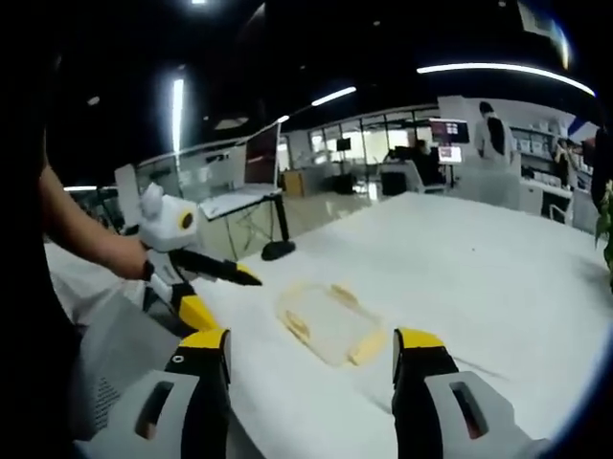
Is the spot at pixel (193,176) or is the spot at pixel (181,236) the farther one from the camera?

the spot at pixel (193,176)

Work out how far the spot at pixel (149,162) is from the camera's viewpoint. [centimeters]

417.7 centimetres

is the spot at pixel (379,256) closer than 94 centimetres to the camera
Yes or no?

yes

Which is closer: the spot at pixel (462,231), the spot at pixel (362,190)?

the spot at pixel (462,231)

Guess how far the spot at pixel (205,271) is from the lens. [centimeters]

25.5 centimetres

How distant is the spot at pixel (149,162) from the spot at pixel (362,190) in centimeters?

600.6 centimetres

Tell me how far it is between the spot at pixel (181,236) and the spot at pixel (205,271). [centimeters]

6.0 centimetres

